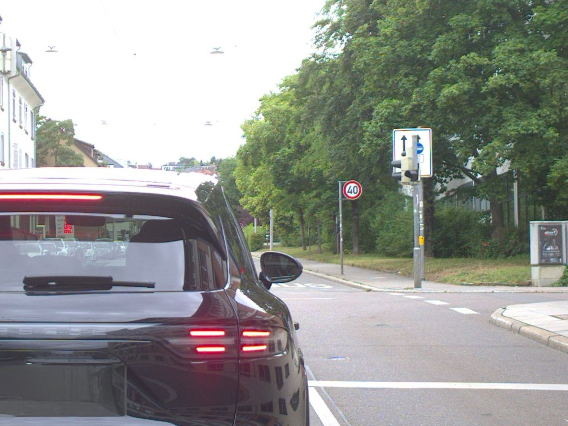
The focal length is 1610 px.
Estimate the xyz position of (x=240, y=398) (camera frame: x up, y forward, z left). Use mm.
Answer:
(-611, 5321, 145)

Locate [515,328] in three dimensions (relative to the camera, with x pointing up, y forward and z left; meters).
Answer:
(-1.48, 20.98, -3.01)

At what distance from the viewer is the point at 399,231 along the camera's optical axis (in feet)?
236

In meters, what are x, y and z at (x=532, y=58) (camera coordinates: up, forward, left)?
(3.88, 40.85, -6.26)

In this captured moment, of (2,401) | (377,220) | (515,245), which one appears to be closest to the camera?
(2,401)

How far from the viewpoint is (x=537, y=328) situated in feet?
65.5

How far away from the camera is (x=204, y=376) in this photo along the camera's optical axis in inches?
210

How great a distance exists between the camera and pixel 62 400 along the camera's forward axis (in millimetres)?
5254

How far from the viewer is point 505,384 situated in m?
14.4

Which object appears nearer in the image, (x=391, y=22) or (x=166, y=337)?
(x=166, y=337)

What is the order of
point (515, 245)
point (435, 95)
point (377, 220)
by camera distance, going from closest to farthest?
point (435, 95), point (515, 245), point (377, 220)

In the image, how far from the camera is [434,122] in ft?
149

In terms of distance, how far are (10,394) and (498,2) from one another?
37.5 m

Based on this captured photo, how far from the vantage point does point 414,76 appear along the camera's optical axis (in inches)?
1732

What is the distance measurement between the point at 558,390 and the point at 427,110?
3023 cm

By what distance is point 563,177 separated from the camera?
1725 inches

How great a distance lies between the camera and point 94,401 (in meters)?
5.33

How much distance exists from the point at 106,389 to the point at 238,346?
48 centimetres

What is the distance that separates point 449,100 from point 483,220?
775 inches

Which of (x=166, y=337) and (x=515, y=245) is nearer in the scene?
(x=166, y=337)

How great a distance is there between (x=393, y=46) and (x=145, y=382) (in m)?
40.3

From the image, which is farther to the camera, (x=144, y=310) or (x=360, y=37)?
(x=360, y=37)

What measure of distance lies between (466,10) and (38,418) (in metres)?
41.4
